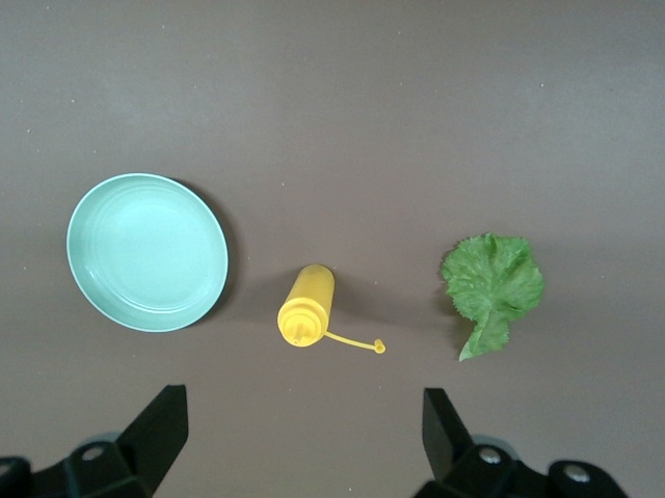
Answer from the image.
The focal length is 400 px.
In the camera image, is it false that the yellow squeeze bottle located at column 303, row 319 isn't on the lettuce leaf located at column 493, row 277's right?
No
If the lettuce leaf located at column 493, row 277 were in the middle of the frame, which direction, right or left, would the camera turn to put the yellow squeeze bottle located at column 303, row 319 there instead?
Left
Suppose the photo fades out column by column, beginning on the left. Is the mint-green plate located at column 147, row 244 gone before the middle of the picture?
Yes
